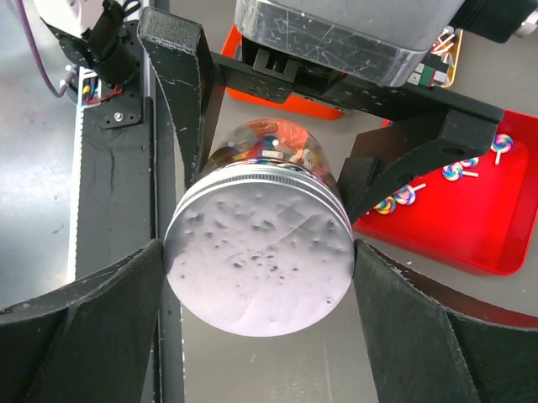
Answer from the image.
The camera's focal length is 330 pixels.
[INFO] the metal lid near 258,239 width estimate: 3.1 inches.
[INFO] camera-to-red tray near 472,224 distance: 15.9 inches.
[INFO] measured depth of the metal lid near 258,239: 5.3 inches.
